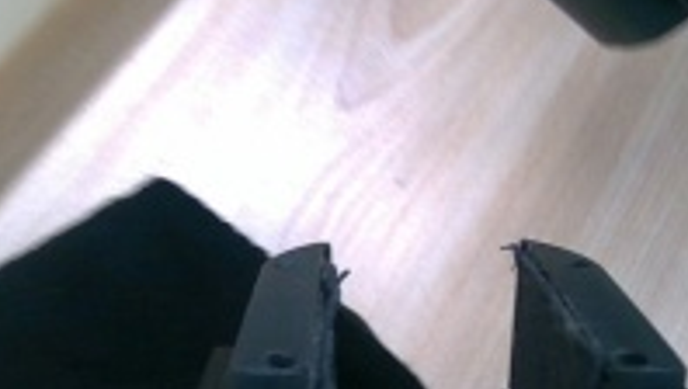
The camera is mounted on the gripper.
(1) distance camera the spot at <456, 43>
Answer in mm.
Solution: Approximately 222 mm.
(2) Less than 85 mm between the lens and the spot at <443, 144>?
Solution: No.
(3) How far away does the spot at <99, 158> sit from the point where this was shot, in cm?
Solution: Depth: 18.9 cm.
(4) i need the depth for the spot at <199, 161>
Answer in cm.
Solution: The camera is 19.3 cm from the spot at <199, 161>.
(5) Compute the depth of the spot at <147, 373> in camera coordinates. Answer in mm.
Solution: Estimated at 168 mm.
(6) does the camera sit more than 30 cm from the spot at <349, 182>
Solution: No.
